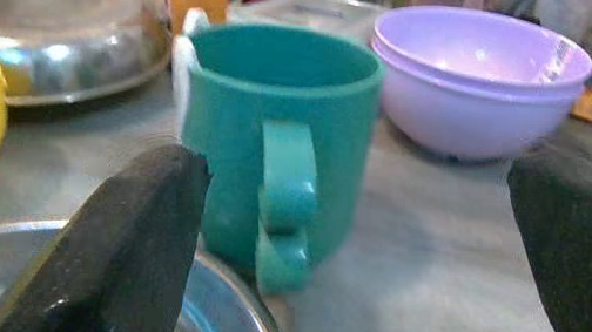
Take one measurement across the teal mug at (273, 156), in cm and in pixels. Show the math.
True size ≈ 6.7 cm
Opposite edges: (183, 136), (361, 177)
Size in pixels = √((361 - 183)² + (177 - 136)²) = 183 px
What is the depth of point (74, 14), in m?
0.316
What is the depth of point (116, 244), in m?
0.062
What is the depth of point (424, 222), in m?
0.256
